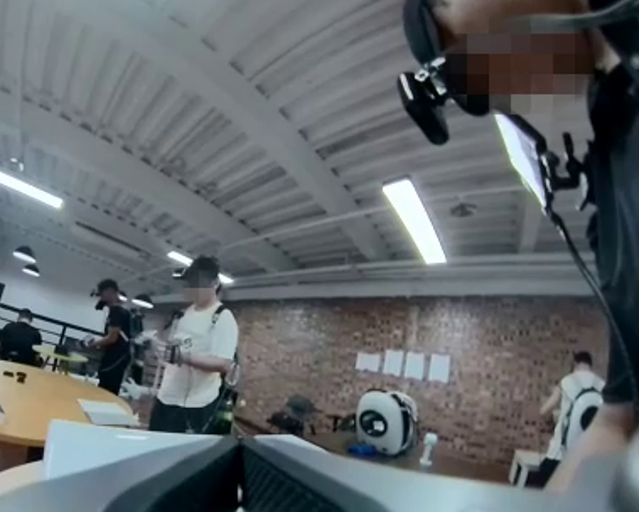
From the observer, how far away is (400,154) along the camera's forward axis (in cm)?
210.8

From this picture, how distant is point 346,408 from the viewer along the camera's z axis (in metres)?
2.812

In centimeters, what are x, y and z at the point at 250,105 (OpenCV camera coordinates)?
(-38.3, -99.5, 156.9)

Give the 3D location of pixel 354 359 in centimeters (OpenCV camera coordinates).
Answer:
(48.7, 125.5, 309.1)

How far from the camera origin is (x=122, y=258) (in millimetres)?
3720

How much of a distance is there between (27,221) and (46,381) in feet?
13.050

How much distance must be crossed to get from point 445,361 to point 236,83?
3073 mm

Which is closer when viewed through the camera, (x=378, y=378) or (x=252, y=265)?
(x=378, y=378)

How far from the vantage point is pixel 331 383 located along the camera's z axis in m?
3.065

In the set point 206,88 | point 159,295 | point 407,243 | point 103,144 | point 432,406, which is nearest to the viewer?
point 206,88

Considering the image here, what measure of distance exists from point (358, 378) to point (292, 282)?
1.763 m

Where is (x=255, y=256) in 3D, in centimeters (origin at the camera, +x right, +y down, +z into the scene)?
(-85.1, -0.5, 342.1)

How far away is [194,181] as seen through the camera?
254.5 centimetres

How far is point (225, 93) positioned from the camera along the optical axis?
1.402 metres

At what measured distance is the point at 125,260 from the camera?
12.337 ft

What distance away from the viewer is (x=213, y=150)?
2175mm

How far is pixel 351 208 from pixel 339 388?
2106mm

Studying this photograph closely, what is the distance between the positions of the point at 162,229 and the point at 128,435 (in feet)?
13.321

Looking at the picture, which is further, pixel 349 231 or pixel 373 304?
pixel 373 304

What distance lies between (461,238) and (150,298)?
4752 millimetres

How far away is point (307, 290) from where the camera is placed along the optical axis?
390.9 centimetres

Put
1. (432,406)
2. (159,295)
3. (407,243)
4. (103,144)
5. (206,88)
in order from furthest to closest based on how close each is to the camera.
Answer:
1. (159,295)
2. (407,243)
3. (432,406)
4. (103,144)
5. (206,88)

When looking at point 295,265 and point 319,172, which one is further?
point 295,265
